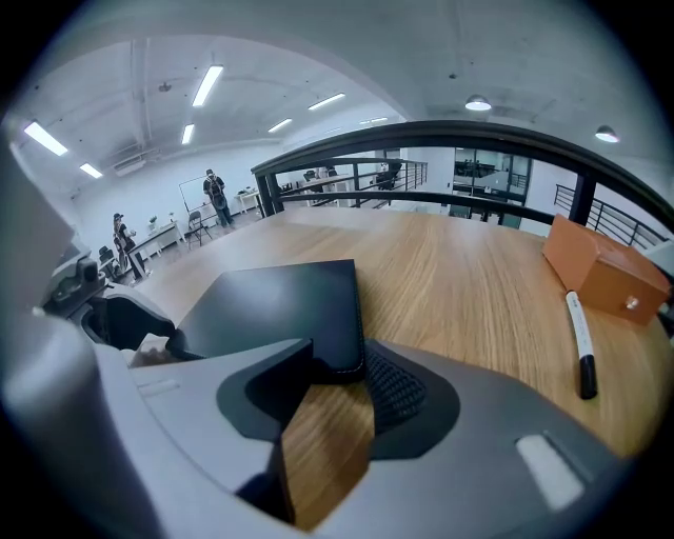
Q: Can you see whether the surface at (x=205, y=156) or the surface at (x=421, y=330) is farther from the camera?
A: surface at (x=205, y=156)
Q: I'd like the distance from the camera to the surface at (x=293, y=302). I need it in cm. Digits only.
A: 14.3
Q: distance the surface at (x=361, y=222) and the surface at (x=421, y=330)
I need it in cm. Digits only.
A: 30.7
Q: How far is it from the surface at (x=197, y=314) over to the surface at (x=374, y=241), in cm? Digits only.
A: 28.9
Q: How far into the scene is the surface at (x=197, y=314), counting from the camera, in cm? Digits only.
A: 13.8
